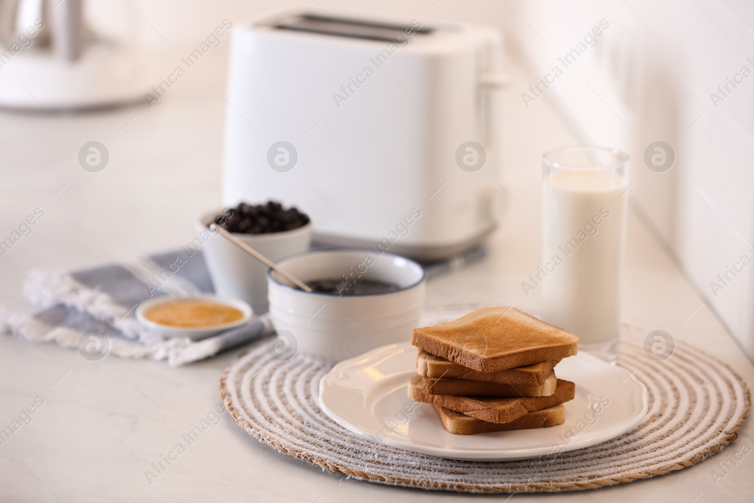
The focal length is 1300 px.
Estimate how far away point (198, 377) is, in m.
1.03
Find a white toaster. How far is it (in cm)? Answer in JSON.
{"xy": [367, 129], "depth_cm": 123.4}
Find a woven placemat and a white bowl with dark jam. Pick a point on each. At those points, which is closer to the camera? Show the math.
Woven placemat: pixel (627, 457), depth ≈ 88.3 cm
White bowl with dark jam: pixel (347, 301), depth ≈ 100.1 cm
Compare the depths: 88.3 < 100.1
Closer: woven placemat
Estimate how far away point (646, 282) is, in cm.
120.7
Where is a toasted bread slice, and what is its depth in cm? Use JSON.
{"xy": [496, 339], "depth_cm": 90.5}
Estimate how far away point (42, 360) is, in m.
1.05
